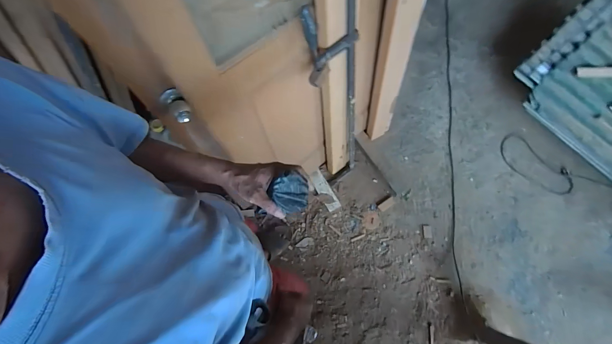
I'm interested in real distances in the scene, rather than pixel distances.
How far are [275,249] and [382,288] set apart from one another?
543 millimetres

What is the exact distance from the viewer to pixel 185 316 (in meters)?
0.26

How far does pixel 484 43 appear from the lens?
1789 mm

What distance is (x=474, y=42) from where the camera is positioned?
1.80m

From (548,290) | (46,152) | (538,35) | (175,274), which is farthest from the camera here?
(538,35)

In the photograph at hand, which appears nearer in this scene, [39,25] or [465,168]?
[39,25]

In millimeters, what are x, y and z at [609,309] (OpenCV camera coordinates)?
(1433, 650, 1331)

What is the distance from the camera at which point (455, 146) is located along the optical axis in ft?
5.38

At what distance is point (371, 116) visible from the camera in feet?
4.53

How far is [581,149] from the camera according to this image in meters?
1.40

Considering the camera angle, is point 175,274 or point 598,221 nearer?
point 175,274

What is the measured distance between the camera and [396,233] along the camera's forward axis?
1442 mm

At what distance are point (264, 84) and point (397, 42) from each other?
51.6 centimetres

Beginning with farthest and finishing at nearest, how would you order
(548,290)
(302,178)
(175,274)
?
(548,290) > (302,178) > (175,274)

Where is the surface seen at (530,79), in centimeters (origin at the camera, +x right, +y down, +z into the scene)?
(118.2, -48.9, 148.8)

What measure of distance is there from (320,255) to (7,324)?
1.29 m

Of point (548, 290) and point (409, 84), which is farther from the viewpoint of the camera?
point (409, 84)

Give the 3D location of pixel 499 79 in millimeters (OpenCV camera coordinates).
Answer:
(1179, -564, 1715)

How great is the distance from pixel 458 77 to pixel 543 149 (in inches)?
24.62

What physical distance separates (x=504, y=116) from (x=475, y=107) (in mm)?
157

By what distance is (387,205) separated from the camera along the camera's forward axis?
148.2 cm

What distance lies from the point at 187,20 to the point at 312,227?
1062mm

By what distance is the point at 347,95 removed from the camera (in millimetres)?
1063
